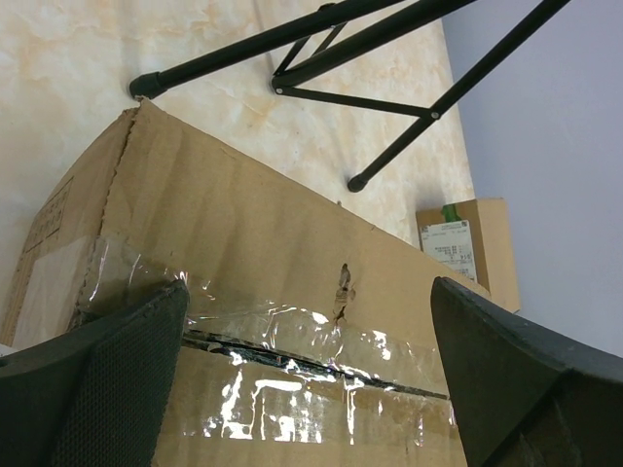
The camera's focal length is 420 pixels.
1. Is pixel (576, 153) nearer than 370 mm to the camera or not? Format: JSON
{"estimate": false}
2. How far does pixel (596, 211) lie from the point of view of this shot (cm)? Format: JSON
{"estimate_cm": 74.5}
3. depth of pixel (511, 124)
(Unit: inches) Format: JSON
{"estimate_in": 31.8}
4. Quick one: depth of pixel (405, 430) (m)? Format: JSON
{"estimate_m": 0.233}
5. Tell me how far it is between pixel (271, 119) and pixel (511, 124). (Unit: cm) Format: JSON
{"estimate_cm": 57.3}
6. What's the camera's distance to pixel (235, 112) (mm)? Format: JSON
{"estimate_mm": 402}
